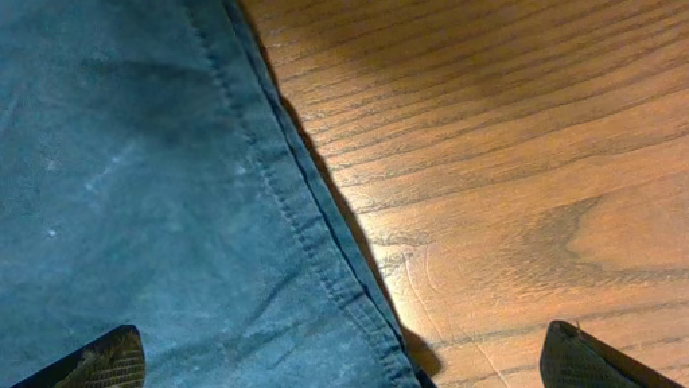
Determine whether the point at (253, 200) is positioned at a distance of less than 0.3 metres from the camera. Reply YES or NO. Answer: YES
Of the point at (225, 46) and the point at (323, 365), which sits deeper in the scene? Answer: point at (323, 365)
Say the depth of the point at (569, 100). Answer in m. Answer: 0.162
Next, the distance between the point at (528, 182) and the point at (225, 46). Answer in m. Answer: 0.124
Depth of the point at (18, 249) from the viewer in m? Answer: 0.169
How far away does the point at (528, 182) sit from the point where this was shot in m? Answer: 0.171
